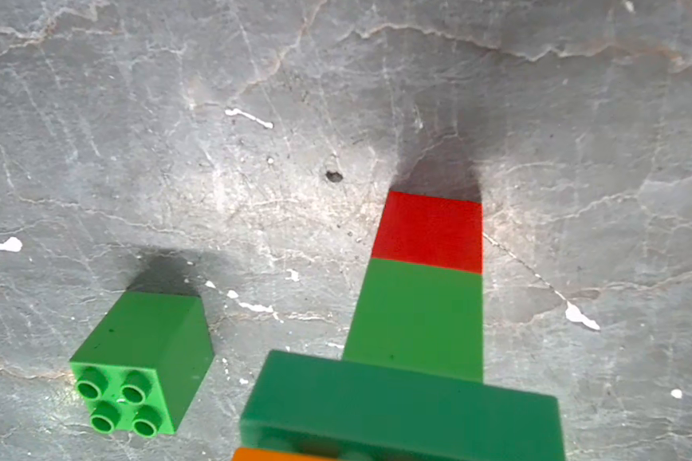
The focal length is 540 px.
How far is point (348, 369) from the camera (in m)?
0.115
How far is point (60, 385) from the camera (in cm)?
25.0
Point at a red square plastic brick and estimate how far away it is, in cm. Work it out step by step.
Pixel: (430, 228)
Edge pixels: (380, 223), (482, 238)
Apparent size = √((482 − 380)² + (238 − 223)²) = 103 px
Physical size ≈ 3.2 cm
Distance = focal length × physical size ÷ apparent size = 540 × 3.2 ÷ 103 = 16.8 cm
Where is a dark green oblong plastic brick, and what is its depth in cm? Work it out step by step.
Pixel: (400, 418)
Edge pixels: (249, 397), (562, 442)
Apparent size = √((562 − 249)² + (442 − 397)²) = 316 px
Physical size ≈ 6.3 cm
Distance = focal length × physical size ÷ apparent size = 540 × 6.3 ÷ 316 = 10.8 cm
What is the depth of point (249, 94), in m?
0.169
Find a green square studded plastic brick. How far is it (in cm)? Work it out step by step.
Pixel: (145, 357)
Edge pixels: (71, 358), (208, 369)
Apparent size = √((208 − 71)² + (369 − 358)²) = 137 px
Physical size ≈ 4.8 cm
Distance = focal length × physical size ÷ apparent size = 540 × 4.8 ÷ 137 = 18.9 cm
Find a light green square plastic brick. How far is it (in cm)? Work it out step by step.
Pixel: (418, 316)
Edge pixels: (355, 308), (482, 328)
Apparent size = √((482 − 355)² + (328 − 308)²) = 129 px
Physical size ≈ 3.2 cm
Distance = focal length × physical size ÷ apparent size = 540 × 3.2 ÷ 129 = 13.4 cm
